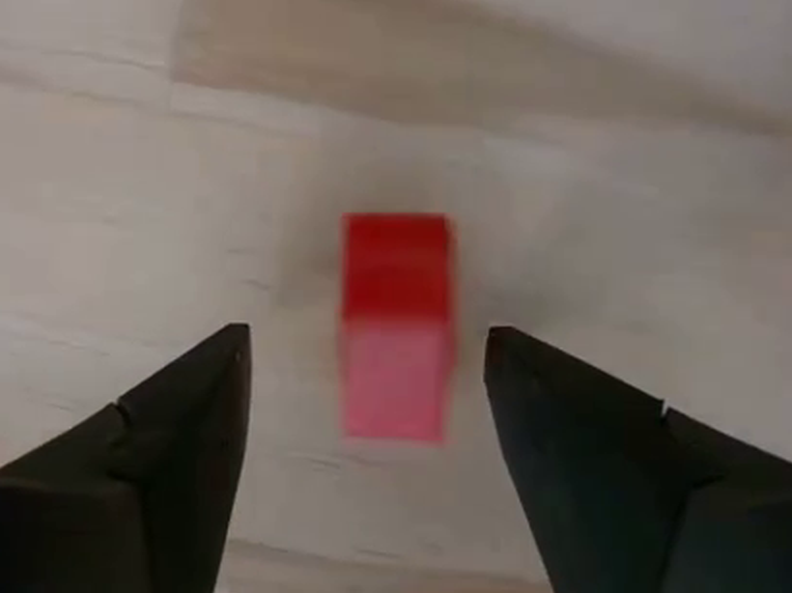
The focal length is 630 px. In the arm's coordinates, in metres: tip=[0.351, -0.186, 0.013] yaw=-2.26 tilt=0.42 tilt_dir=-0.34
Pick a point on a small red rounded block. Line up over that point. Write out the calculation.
Small red rounded block: at (398, 335)
Where the gripper would land: (381, 365)
Error right in the picture ≈ 0.003 m
Error up in the picture ≈ 0.007 m
Picture right, in the arm's axes = (cos(yaw), sin(yaw)) = (cos(-2.26), sin(-2.26)) = (-0.636, -0.772)
Picture up, in the arm's axes = (-sin(yaw), cos(yaw)) = (0.772, -0.636)
Move = error right × picture right + error up × picture up = 0.003 × (-0.636, -0.772) + 0.007 × (0.772, -0.636) = (0.003, -0.007) m
Goal = tip + move = (0.351, -0.186) + (0.003, -0.007) = (0.354, -0.193) m
Length of the move = √(0.003² + (-0.007)²) = 0.008 m
Already lined up (within 0.02 m)? 0.008 < 0.02, so yes
